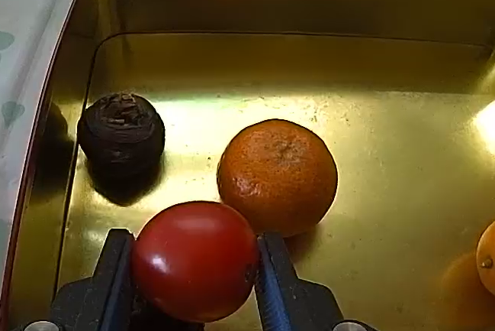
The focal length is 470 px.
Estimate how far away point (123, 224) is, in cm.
16.9
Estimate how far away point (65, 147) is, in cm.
17.3
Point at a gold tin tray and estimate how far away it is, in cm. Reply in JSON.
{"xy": [438, 84], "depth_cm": 21.9}
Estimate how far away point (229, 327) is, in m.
0.14
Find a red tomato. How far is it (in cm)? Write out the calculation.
Position in the image: (196, 253)
Edges: (183, 320), (205, 201)
Size in the image = √((205 - 183)² + (320 - 201)²) = 121 px
Physical size ≈ 2.9 cm
Depth = focal length · physical size / size in the image = 470 · 2.9 / 121 = 11.3 cm
